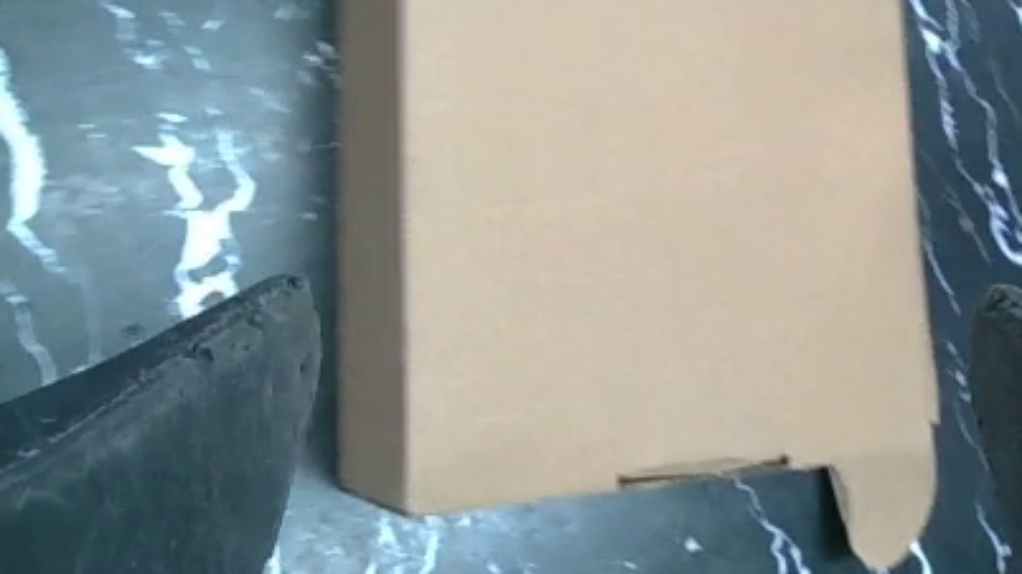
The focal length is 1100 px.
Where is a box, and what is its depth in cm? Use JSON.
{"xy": [631, 31], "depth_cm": 33.0}
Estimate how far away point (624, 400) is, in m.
0.310
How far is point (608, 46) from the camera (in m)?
0.326
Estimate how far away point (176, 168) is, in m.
0.317
